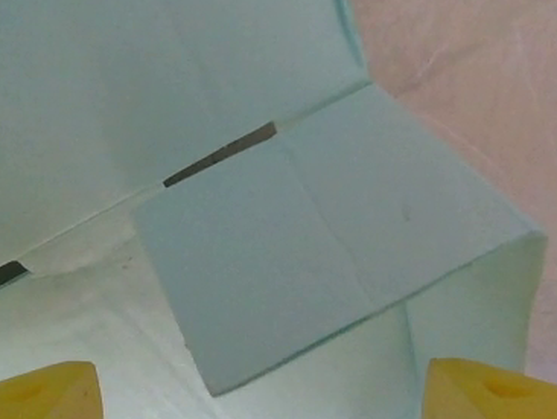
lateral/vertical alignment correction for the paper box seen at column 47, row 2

Left 31 mm, up 56 mm.

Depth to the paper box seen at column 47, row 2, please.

Approximately 85 mm.

